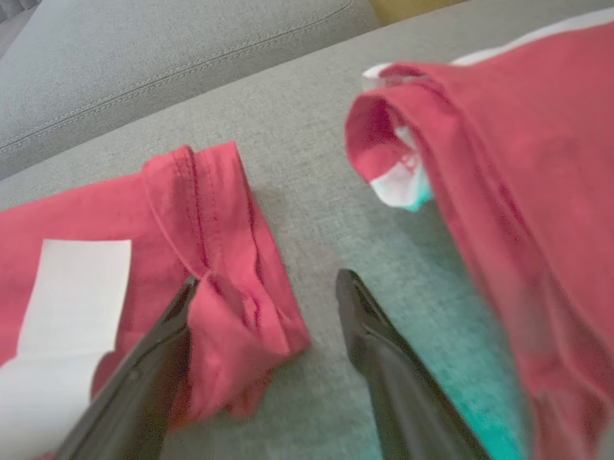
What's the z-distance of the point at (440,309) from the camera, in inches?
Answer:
3.6 in.
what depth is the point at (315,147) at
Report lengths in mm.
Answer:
145 mm.
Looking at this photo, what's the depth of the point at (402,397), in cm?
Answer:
6.5 cm.
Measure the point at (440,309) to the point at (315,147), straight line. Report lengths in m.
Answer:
0.086 m.
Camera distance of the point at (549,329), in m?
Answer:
0.061 m.
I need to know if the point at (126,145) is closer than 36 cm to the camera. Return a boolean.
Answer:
True
